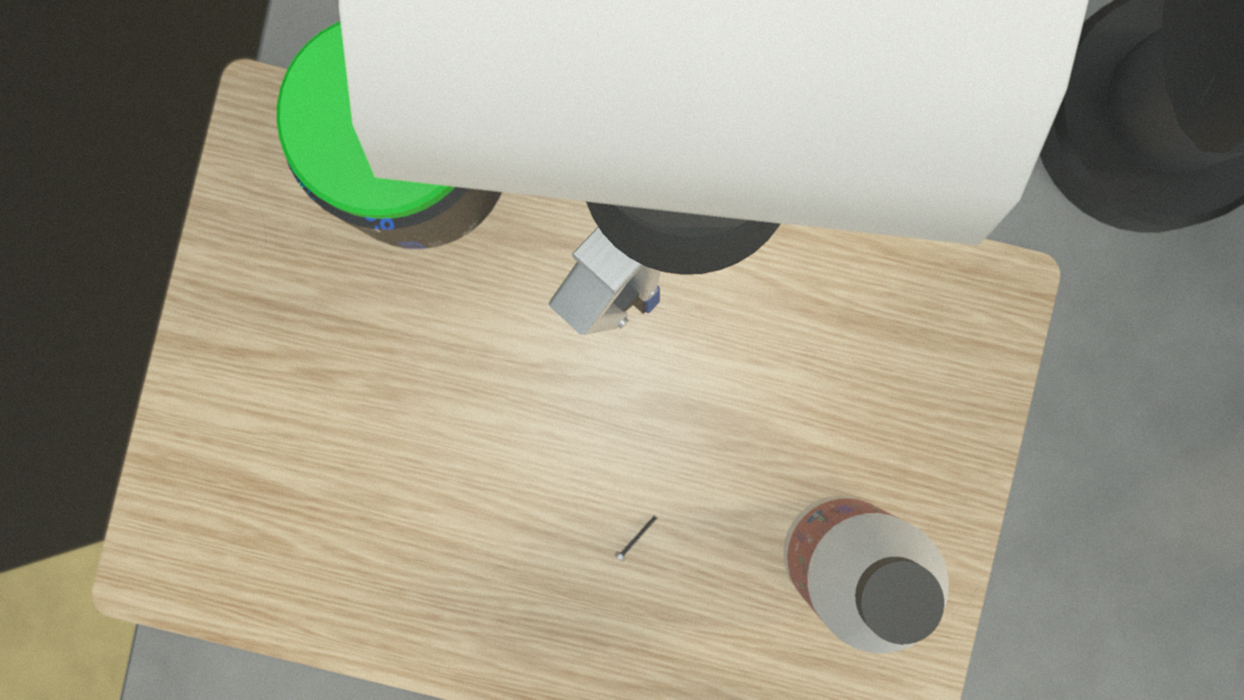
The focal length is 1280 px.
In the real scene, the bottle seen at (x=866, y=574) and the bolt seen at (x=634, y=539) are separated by 14.7 cm, point to point.
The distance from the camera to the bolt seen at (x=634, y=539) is 58.8 cm.
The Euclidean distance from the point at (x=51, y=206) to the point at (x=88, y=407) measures 24.1 cm.
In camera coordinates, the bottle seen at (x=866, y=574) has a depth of 46.8 cm.
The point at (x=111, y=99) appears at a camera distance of 115.1 cm.
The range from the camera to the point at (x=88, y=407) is 124.0 cm.
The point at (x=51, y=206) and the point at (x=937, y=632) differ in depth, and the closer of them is the point at (x=937, y=632).
